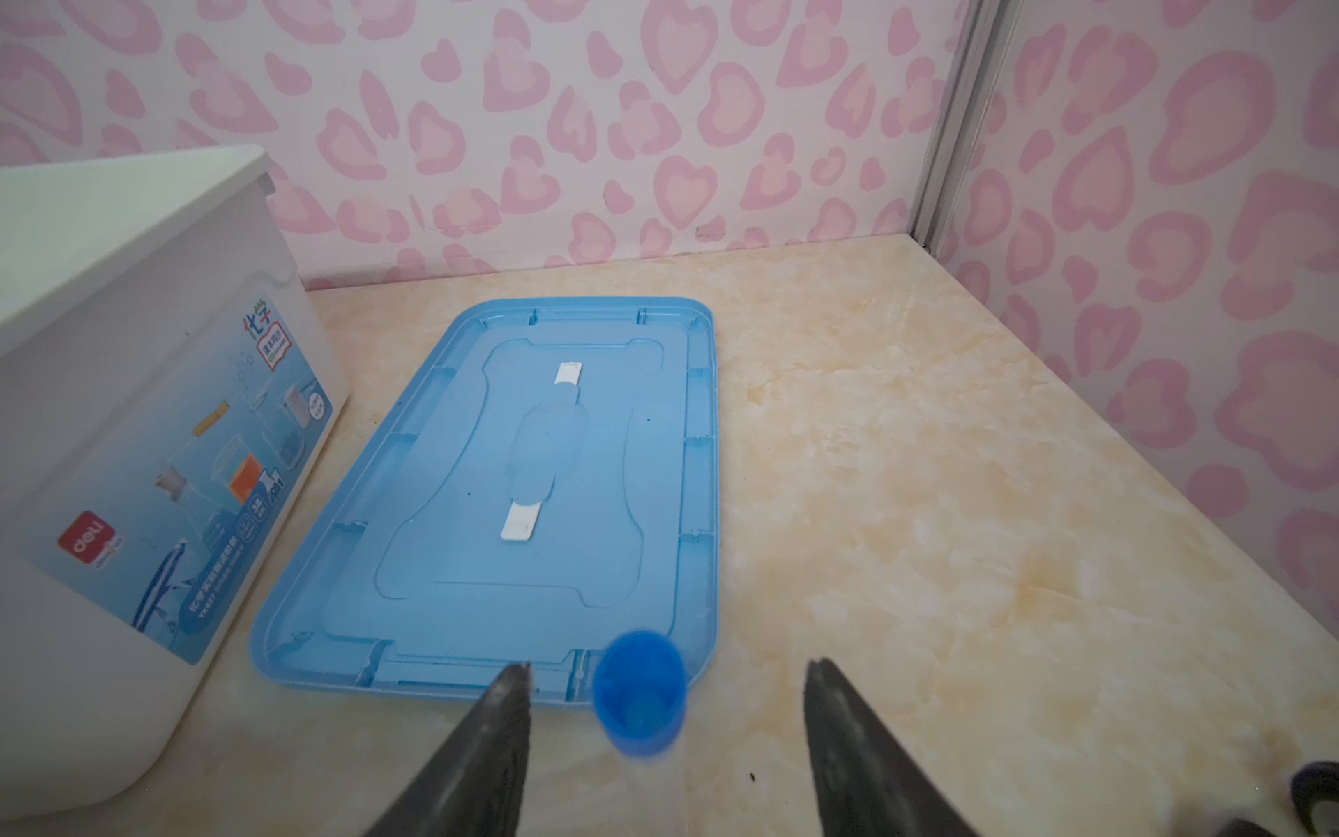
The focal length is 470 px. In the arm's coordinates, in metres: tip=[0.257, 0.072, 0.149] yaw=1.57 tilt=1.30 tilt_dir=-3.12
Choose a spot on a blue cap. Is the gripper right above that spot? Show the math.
Blue cap: pixel (639, 690)
Where the gripper would land: (660, 688)
Gap right in the image ≈ -0.002 m
Gap up in the image ≈ -0.006 m
Image right, in the arm's axes = (cos(yaw), sin(yaw)) = (cos(1.57), sin(1.57)) = (0.001, 1.000)
Image up, in the arm's axes = (-sin(yaw), cos(yaw)) = (-1.000, 0.001)
Move = gap right × image right + gap up × image up = -0.002 × (0.001, 1.000) + (-0.006) × (-1.000, 0.001) = (0.006, -0.002) m
Goal = tip + move = (0.257, 0.072) + (0.006, -0.002) = (0.263, 0.070) m
Length of the move = √(0.006² + (-0.002)²) = 0.006 m
Lined up (within 0.02 m)? 0.006 < 0.02, so yes
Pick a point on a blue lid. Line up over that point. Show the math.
Blue lid: pixel (513, 533)
Where the gripper would land: (660, 688)
Gap right in the image ≈ -0.100 m
Gap up in the image ≈ 0.132 m
Image right, in the arm's axes = (cos(yaw), sin(yaw)) = (cos(1.57), sin(1.57)) = (0.001, 1.000)
Image up, in the arm's axes = (-sin(yaw), cos(yaw)) = (-1.000, 0.001)
Move = gap right × image right + gap up × image up = -0.100 × (0.001, 1.000) + 0.132 × (-1.000, 0.001) = (-0.132, -0.100) m
Goal = tip + move = (0.257, 0.072) + (-0.132, -0.100) = (0.125, -0.028) m
Length of the move = √((-0.132)² + (-0.100)²) = 0.166 m
Lined up to begin with (within 0.02 m)? 0.166 ≥ 0.02, so no
